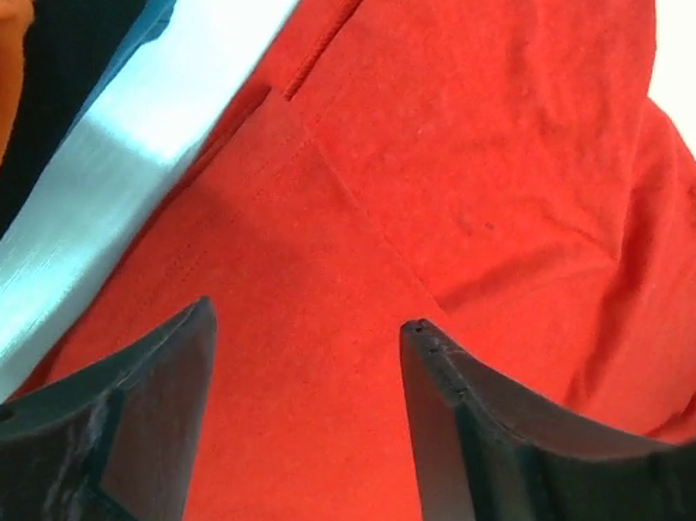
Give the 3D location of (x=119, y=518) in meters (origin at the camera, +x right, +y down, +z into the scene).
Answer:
(-0.036, 0.041, 0.085)

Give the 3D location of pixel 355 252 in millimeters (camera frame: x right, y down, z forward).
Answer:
(3, -3, 226)

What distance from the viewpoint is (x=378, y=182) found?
22.1 cm

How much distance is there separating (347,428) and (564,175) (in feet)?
0.552

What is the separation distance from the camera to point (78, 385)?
0.307ft

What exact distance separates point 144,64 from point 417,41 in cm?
10.4

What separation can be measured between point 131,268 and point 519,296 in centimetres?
21.0

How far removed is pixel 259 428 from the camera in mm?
225

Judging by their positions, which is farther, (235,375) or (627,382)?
(627,382)

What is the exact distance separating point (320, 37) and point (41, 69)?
104 millimetres

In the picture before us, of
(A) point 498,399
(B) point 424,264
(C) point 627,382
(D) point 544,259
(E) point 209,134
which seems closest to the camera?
(A) point 498,399

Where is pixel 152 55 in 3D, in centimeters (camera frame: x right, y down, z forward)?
(-5.7, -6.0, 15.8)

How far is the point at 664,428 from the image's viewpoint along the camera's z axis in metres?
0.525

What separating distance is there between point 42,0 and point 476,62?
0.175m

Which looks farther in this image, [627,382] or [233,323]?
[627,382]

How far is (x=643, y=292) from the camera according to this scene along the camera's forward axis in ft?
1.177

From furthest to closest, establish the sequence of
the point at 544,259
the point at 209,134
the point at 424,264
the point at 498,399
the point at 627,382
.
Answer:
the point at 627,382, the point at 544,259, the point at 424,264, the point at 209,134, the point at 498,399

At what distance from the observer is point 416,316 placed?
260 millimetres

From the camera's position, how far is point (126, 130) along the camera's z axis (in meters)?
0.160

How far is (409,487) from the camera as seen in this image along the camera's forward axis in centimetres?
30.6

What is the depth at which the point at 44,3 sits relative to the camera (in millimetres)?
101

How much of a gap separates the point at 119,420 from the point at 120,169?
0.326ft

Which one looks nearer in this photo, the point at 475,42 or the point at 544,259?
the point at 475,42
